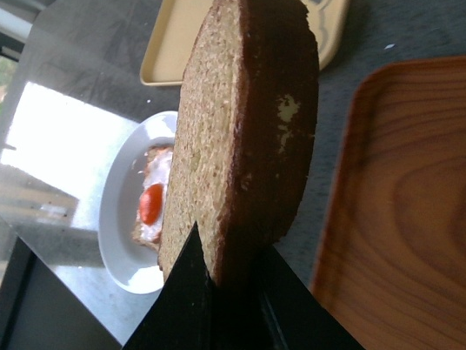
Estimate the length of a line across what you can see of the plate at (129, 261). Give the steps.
True span ≈ 19.3 cm
Opposite edges: (127, 291), (141, 122)
Span in pixels = sqrt((141 - 127)^2 + (291 - 122)^2) = 170 px
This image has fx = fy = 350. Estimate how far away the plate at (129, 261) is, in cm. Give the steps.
Distance from the camera = focal length * true span / span in pixels = 350 * 19.3 / 170 = 39.7 cm
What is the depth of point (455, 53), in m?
0.227
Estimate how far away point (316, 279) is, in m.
0.245
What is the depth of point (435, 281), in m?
0.198
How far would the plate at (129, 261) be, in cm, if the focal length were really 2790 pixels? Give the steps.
Distance from the camera = focal length * true span / span in pixels = 2790 * 19.3 / 170 = 316.7 cm
